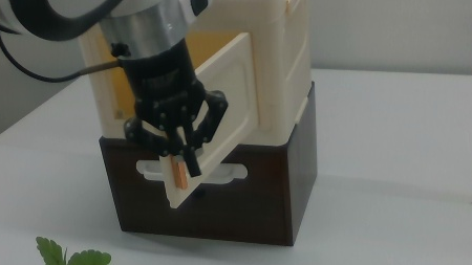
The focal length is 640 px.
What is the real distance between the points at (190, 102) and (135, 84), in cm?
7.0
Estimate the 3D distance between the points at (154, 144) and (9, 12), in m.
0.239
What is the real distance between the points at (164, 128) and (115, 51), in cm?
11.7
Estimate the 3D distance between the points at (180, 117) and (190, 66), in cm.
6.6
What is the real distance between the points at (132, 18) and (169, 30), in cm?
4.1
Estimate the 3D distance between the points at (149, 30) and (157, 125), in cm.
12.9
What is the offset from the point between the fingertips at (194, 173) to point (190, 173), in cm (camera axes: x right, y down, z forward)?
-0.5, 0.1, -1.4
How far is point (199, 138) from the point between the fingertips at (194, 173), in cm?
5.4
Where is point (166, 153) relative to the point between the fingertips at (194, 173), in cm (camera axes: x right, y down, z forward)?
-3.3, -2.2, -4.0
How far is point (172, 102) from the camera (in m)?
0.722
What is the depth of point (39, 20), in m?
0.557
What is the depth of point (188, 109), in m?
0.721
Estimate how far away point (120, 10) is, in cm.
62.2
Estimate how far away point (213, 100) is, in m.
0.736
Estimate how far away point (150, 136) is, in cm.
75.3
